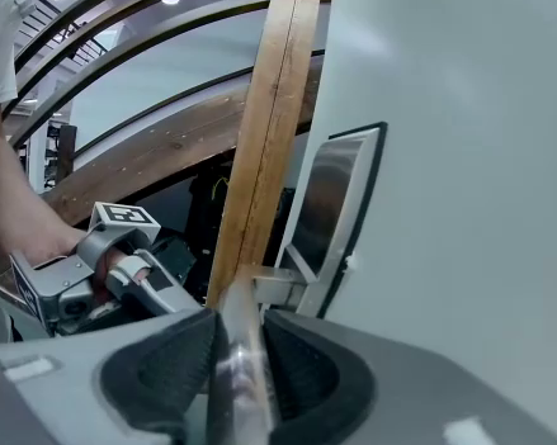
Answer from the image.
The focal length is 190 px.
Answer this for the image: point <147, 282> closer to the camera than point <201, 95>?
yes
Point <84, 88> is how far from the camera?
34.0 cm
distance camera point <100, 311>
11.0 cm
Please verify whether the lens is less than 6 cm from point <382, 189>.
no
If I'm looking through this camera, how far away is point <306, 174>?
20.5 cm
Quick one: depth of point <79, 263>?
9.7 cm
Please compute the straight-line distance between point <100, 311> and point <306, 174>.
23.8 cm
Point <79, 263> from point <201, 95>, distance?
195.1 cm
